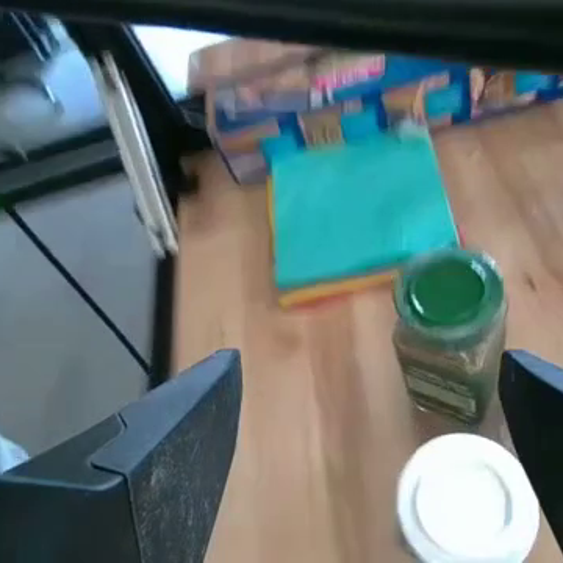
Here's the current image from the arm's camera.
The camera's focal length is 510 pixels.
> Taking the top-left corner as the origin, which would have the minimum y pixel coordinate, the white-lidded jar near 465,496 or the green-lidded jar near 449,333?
the green-lidded jar
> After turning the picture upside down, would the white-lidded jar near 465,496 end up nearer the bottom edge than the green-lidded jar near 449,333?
no
